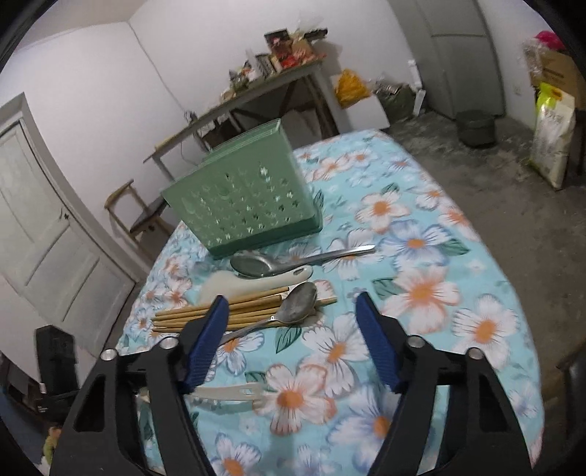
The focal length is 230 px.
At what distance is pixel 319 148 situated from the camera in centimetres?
43.5

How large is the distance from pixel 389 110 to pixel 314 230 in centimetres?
182.0

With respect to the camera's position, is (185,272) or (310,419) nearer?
(310,419)

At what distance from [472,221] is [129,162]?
7.678 feet

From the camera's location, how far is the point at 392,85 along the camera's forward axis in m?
1.447

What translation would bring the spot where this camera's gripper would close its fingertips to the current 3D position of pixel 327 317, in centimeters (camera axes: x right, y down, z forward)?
(3.3, 3.2, 6.6)

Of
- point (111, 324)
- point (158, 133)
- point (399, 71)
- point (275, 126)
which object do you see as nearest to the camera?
point (275, 126)

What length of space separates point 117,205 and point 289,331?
5.887ft

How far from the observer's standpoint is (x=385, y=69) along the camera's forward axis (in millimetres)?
1487

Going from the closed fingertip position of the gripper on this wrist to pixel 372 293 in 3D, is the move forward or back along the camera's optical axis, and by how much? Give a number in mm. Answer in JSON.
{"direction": "forward", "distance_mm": 62}

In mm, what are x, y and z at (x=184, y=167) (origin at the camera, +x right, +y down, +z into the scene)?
(-1074, -760, 2038)

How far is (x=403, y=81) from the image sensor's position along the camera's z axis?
1.514 meters

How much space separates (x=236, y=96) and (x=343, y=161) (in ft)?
2.687

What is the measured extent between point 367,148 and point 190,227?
12.95 inches

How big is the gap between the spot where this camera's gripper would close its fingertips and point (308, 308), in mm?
71

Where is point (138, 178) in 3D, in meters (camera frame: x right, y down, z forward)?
(-1.297, -0.547, 1.560)

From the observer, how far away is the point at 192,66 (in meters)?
1.714

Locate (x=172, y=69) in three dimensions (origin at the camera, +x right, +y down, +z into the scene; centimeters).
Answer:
(-133.2, -196.2, 172.7)

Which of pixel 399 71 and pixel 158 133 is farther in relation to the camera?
pixel 158 133

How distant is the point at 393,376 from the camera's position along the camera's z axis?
62 millimetres

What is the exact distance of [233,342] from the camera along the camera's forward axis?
0.215 m

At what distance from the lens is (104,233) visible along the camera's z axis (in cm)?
127.3

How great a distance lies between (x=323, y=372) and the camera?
6.19 inches

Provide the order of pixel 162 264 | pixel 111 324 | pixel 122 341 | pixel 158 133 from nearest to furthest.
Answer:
pixel 122 341, pixel 162 264, pixel 111 324, pixel 158 133

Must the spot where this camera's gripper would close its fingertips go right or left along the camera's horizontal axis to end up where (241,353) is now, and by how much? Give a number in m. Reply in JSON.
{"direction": "left", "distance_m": 0.048}

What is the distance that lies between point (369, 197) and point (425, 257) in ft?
0.388

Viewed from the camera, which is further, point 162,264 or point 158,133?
point 158,133
